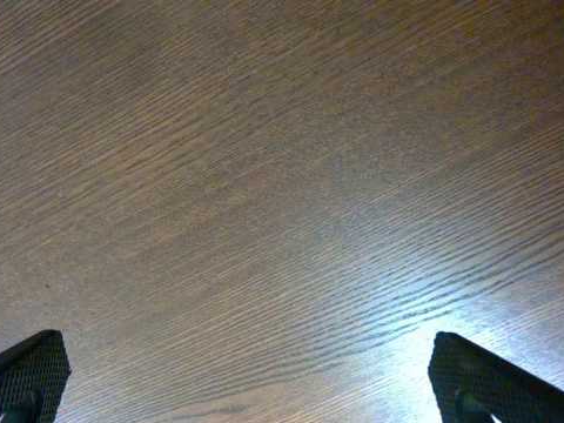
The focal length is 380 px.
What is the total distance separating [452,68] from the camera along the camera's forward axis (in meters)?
0.234

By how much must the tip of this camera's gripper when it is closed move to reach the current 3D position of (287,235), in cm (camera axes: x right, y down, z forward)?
(1.2, -1.9, 15.2)

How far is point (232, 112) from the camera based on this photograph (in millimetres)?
229

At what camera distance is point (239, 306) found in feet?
0.832

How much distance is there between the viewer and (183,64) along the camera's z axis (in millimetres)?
221

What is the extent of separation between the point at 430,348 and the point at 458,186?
0.111m

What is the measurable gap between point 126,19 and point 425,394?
0.311 metres

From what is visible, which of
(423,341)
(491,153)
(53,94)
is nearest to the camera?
(53,94)

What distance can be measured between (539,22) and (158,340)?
30.5cm

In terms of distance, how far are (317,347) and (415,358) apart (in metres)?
0.067

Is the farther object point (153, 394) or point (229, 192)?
point (153, 394)

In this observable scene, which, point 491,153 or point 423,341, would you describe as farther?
point 423,341

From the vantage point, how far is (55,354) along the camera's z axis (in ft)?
0.282

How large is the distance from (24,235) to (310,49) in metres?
0.215

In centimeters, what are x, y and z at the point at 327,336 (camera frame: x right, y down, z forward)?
(3.0, 8.5, 26.2)

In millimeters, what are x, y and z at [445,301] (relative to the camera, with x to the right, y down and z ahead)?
(107, 59, 263)

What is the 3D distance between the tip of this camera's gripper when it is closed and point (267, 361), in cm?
18.1

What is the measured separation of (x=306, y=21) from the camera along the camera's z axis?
222 millimetres

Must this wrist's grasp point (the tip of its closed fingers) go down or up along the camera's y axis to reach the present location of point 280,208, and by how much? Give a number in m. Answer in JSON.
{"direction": "up", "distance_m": 0.036}

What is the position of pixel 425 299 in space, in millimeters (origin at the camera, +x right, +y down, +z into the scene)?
(94, 58, 261)

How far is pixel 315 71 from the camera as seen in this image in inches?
8.97

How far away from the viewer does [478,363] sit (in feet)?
0.263

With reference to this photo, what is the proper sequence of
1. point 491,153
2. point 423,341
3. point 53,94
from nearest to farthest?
point 53,94
point 491,153
point 423,341

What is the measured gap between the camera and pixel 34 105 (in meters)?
0.217

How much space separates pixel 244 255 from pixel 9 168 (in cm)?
15.9

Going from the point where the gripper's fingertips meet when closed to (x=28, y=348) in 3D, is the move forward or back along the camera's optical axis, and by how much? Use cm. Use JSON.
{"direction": "back", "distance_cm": 1.9}

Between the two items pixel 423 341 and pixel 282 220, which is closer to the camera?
pixel 282 220
